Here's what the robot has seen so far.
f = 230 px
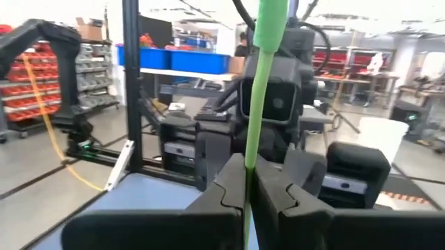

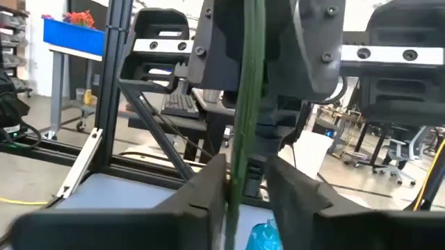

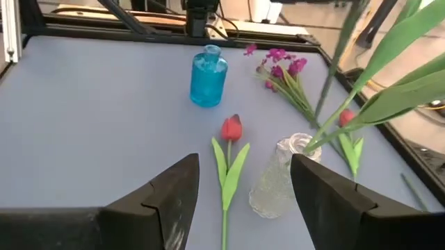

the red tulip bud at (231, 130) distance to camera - 0.37m
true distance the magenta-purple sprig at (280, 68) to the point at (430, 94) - 0.41m
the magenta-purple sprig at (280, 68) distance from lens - 0.52m
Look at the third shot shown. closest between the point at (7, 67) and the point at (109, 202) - The point at (109, 202)
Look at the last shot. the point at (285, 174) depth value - 0.24m
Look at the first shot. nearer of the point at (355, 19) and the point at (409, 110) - The point at (409, 110)
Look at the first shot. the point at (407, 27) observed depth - 4.10m
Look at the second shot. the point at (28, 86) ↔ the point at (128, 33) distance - 4.01m
